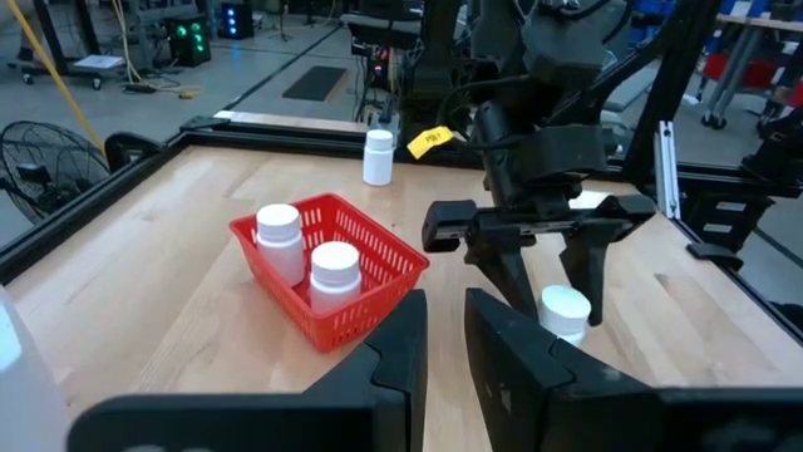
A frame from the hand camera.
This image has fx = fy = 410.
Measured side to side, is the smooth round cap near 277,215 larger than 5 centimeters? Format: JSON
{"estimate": false}
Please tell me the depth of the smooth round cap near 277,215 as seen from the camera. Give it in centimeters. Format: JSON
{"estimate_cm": 35.7}
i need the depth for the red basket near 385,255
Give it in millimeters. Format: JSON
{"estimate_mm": 382}
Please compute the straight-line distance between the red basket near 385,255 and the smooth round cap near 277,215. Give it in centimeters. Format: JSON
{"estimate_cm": 10.4}
